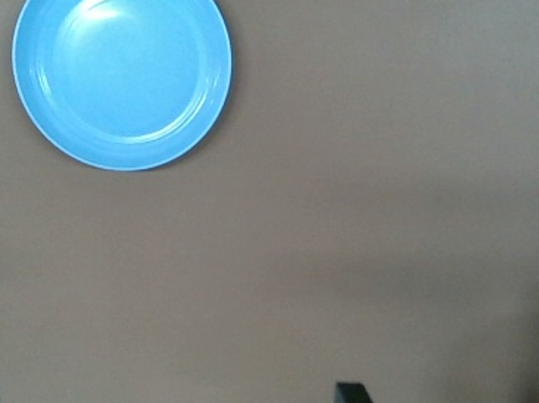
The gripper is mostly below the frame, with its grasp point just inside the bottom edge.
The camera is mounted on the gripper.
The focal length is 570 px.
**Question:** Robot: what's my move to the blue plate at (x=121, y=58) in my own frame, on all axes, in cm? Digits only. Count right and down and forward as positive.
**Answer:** -6.8, -13.8, 38.6

